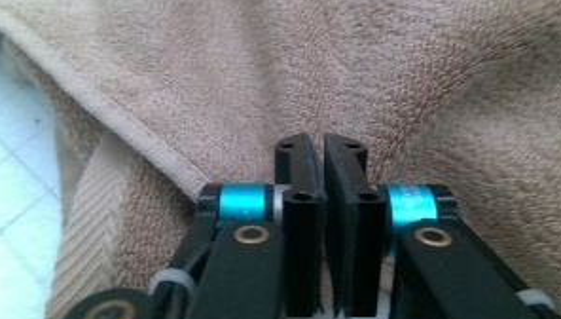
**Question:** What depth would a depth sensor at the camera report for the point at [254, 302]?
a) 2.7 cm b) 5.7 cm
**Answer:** b) 5.7 cm

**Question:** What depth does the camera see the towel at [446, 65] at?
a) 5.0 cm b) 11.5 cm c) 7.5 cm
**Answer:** b) 11.5 cm

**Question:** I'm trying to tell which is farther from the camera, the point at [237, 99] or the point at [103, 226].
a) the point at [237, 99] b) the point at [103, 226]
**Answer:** a) the point at [237, 99]

